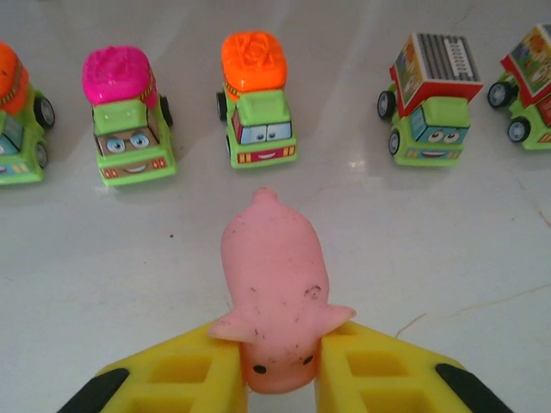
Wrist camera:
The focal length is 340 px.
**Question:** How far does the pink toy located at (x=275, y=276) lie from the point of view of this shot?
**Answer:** 7.7 centimetres.

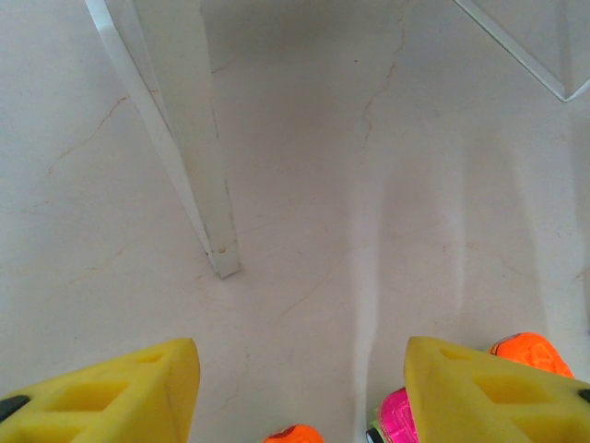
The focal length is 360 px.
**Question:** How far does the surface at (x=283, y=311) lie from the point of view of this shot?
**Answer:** 17.8 centimetres.

